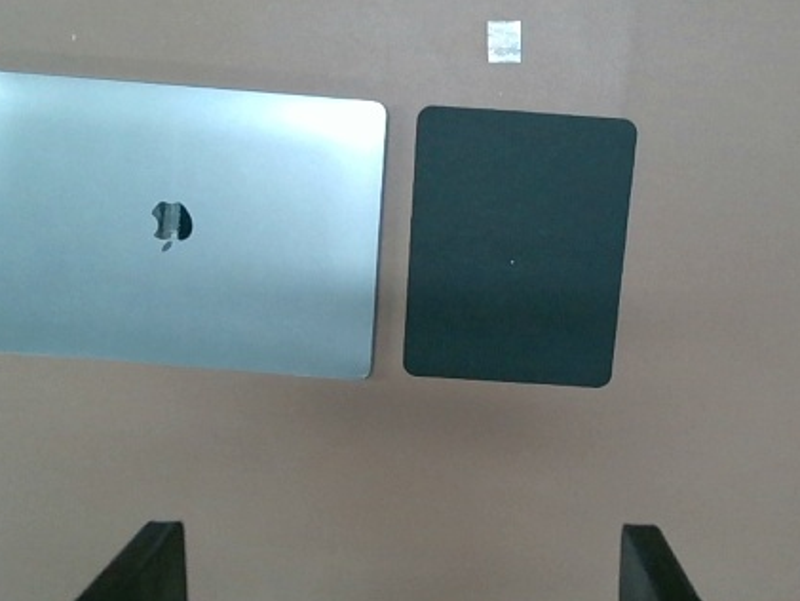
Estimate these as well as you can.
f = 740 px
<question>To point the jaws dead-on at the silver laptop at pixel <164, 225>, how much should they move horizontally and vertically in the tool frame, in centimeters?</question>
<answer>Go 20 cm to the left and 6 cm up.</answer>
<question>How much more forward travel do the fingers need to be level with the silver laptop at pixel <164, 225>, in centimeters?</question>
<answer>39 cm from the fingertips.</answer>
